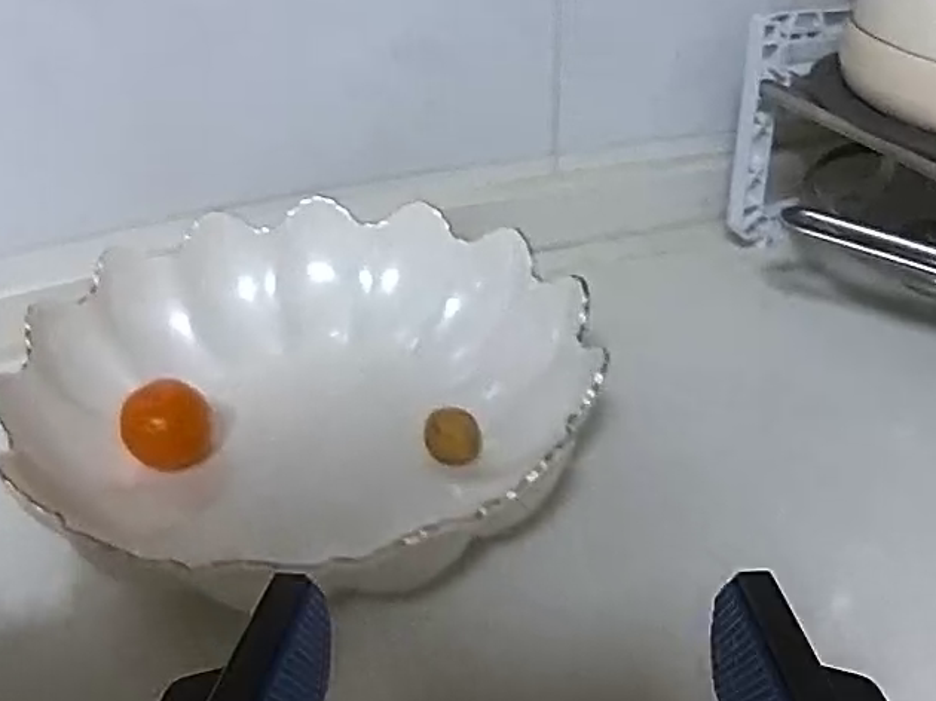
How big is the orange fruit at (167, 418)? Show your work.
Real size ~ 4.3 cm
Endpoints: (167, 379), (167, 473)
Apparent size = 473 - 379 = 94 px
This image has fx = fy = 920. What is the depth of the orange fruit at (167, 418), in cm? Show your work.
Depth = focal length * real size / apparent size = 920 * 4.3 / 94 = 42.1 cm
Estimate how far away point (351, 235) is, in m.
0.503
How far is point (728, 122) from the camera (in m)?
0.625
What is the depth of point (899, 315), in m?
0.544
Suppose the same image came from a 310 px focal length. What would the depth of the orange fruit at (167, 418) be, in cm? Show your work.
Depth = focal length * real size / apparent size = 310 * 4.3 / 94 = 14.2 cm
